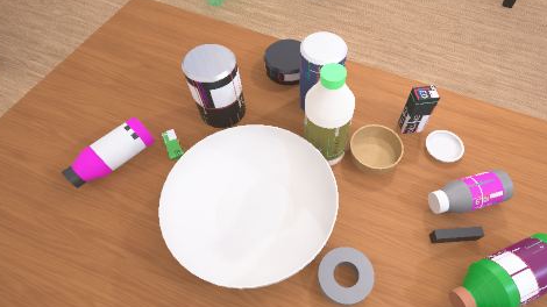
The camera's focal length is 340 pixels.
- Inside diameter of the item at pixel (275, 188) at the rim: 22.0 centimetres
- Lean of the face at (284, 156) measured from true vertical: 56 degrees
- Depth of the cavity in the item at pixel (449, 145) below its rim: 0.7 centimetres
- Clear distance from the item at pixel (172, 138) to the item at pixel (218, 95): 4.6 centimetres
